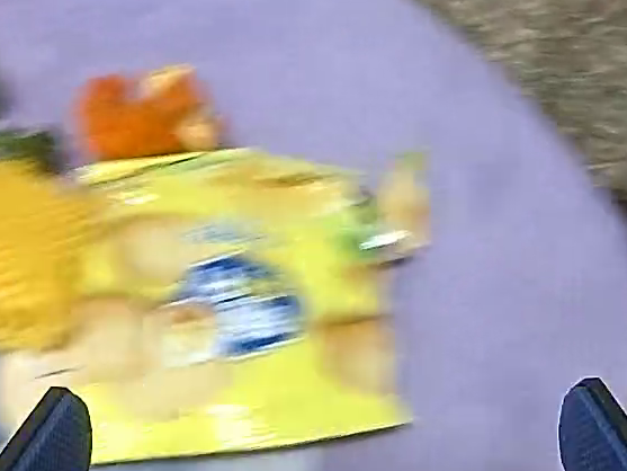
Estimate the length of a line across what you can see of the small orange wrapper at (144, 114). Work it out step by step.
Actual span ~ 5.6 cm
Edges: (77, 123), (208, 106)
Apparent span = sqrt((208 - 77)**2 + (123 - 106)**2) = 132 px
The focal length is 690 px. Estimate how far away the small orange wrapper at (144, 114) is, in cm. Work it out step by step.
Distance from the camera = focal length * actual span / apparent span = 690 * 5.6 / 132 = 29.3 cm
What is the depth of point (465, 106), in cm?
32.0
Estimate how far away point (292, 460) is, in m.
0.179
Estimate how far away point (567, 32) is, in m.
0.855
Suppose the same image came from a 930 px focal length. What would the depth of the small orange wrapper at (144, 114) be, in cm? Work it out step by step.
Distance from the camera = focal length * actual span / apparent span = 930 * 5.6 / 132 = 39.5 cm
